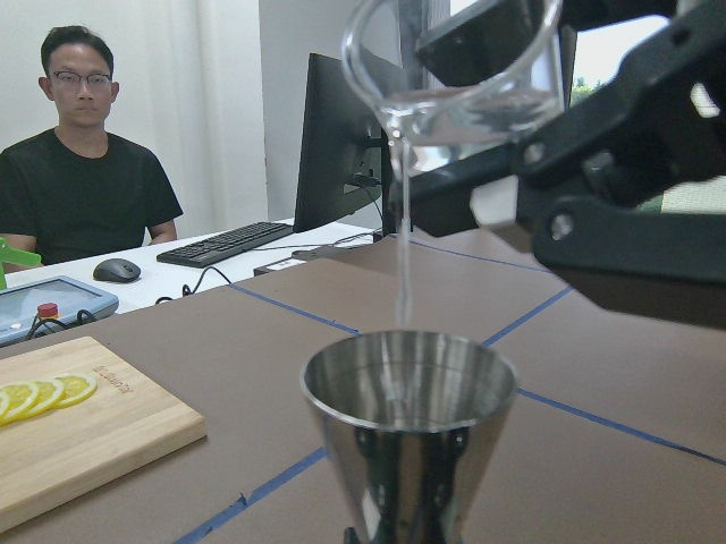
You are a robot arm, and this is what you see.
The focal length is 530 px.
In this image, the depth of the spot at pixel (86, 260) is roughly 50.8 in.
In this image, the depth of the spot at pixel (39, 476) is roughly 14.1 in.
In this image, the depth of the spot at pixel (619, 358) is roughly 22.9 in.
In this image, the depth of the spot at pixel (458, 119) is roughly 6.0 in.
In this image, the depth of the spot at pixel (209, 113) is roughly 99.8 in.
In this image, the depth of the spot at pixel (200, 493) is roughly 14.6 in.
